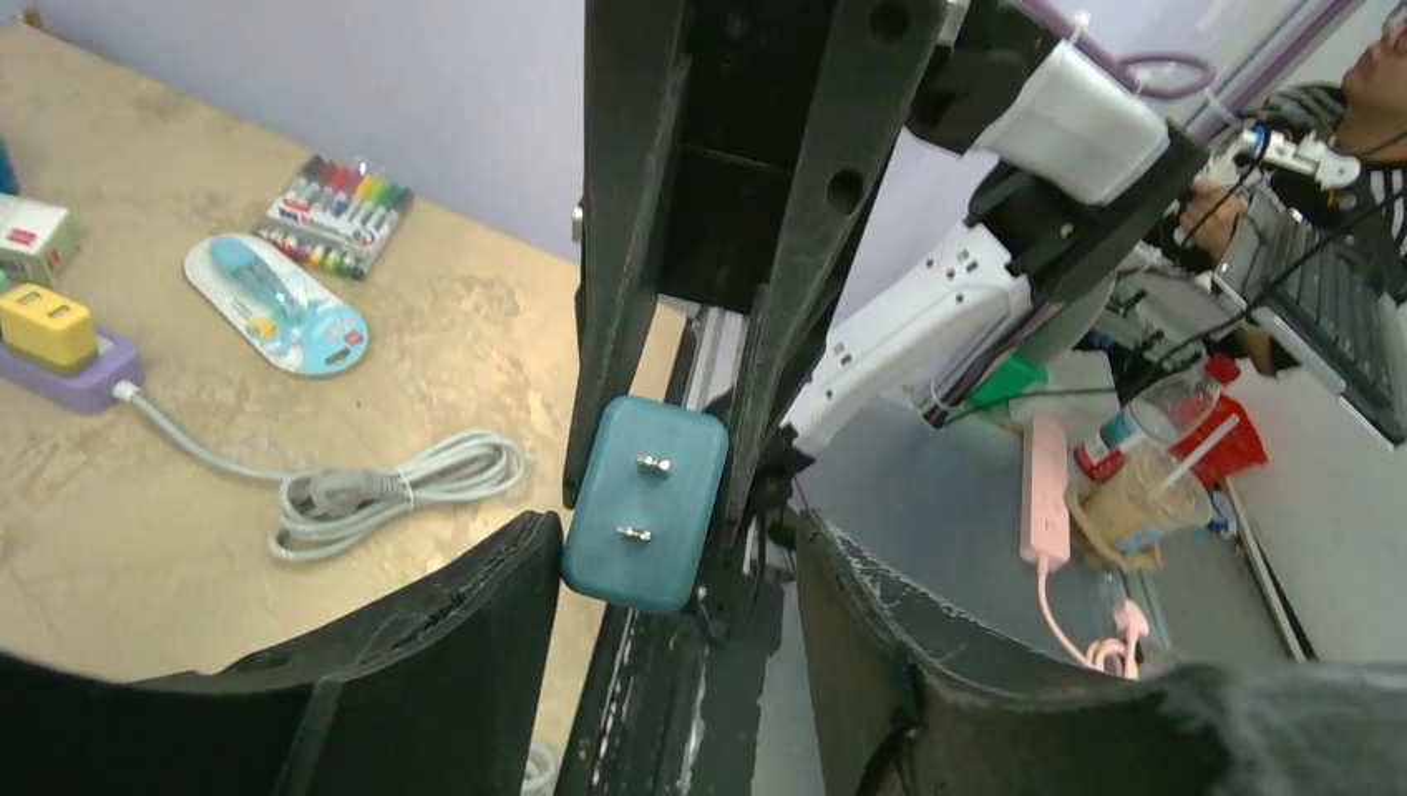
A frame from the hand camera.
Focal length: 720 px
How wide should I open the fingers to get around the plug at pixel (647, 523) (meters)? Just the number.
0.025
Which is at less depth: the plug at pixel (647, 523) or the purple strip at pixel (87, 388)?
plug
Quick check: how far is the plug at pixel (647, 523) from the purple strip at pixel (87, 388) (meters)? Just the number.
0.516
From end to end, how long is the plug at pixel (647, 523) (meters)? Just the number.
0.040
